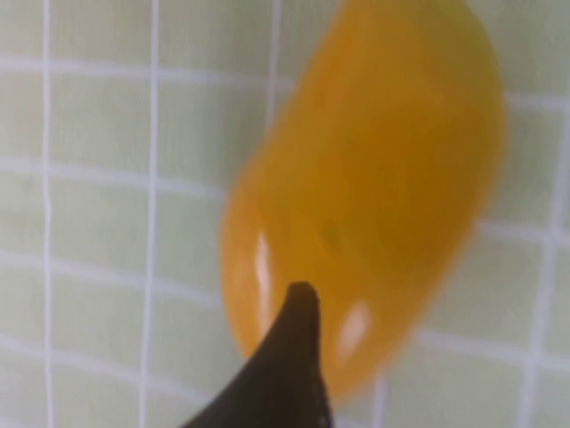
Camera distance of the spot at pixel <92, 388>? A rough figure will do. 28 cm
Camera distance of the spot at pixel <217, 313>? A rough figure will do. 26 cm
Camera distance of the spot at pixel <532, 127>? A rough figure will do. 21 cm
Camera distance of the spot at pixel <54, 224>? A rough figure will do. 28 cm
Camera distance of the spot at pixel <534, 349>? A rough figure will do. 21 cm
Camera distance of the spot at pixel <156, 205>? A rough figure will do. 26 cm
